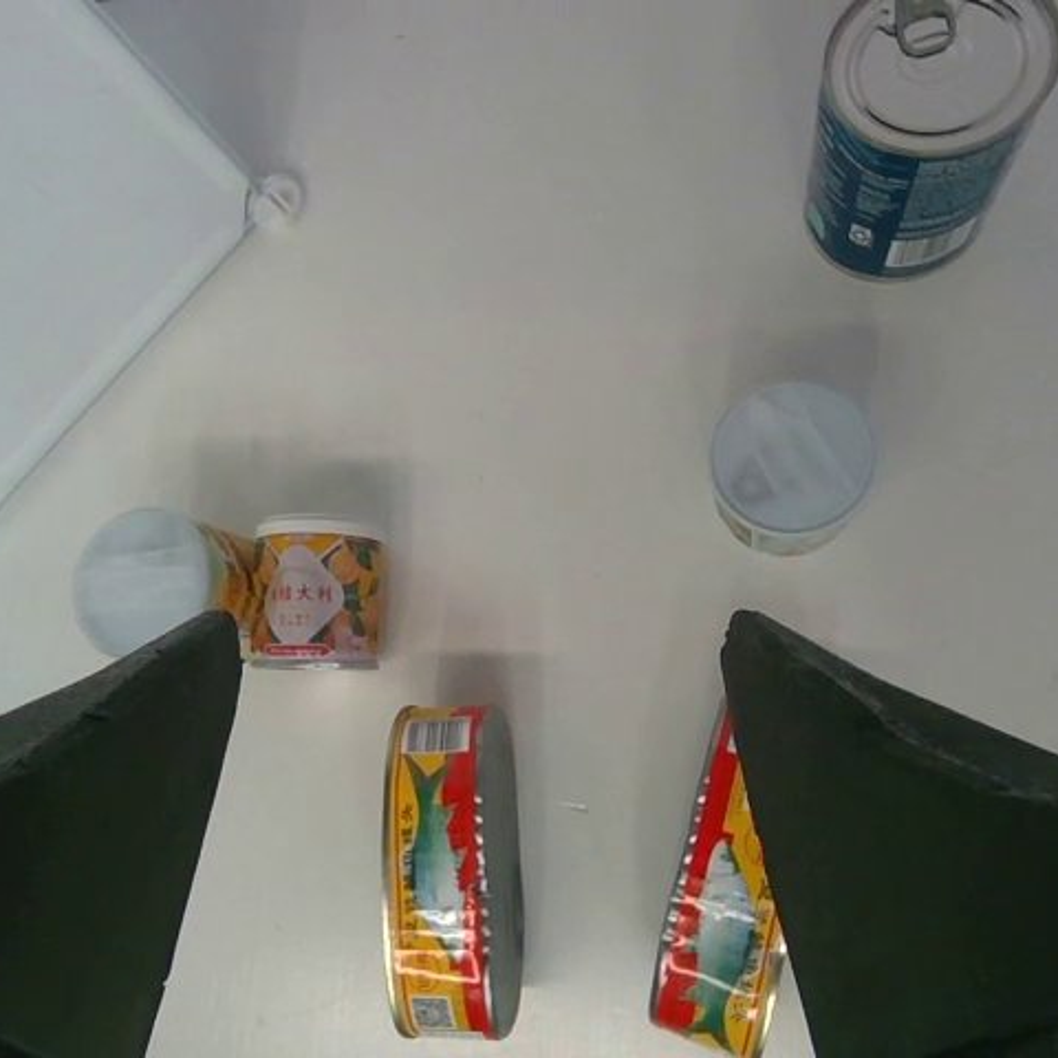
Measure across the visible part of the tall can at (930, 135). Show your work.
Real size ≈ 7.7 cm
Endpoints: (818, 122), (1020, 147)
Size in pixels = √((1020 − 818)² + (147 − 122)²) = 204 px
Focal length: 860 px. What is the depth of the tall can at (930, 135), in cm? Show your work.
Distance = focal length × real size ÷ size in pixels = 860 × 7.7 ÷ 204 = 32.5 cm
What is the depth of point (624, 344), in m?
0.461
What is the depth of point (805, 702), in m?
0.108
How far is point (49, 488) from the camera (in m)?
0.545
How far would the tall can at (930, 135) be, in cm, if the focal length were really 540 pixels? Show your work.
Distance = focal length × real size ÷ size in pixels = 540 × 7.7 ÷ 204 = 20.4 cm
